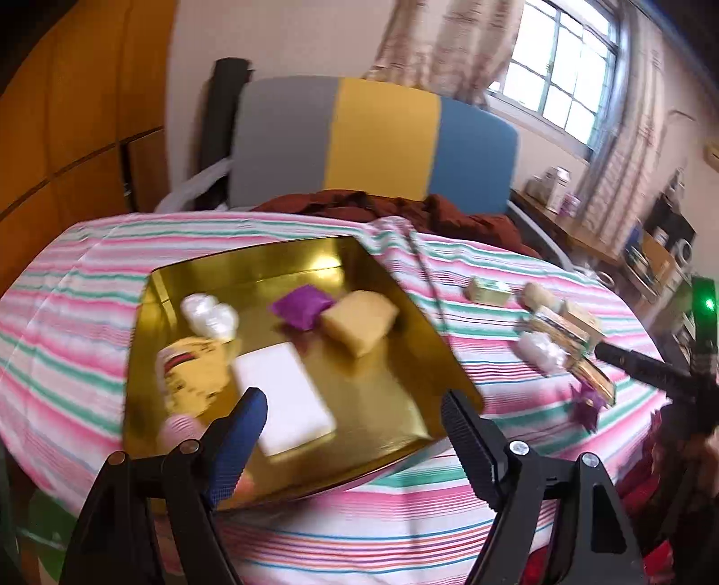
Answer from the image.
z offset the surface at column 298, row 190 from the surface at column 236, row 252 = 62.7 cm.
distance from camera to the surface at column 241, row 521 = 14.9 cm.
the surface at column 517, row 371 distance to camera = 30.2 cm.
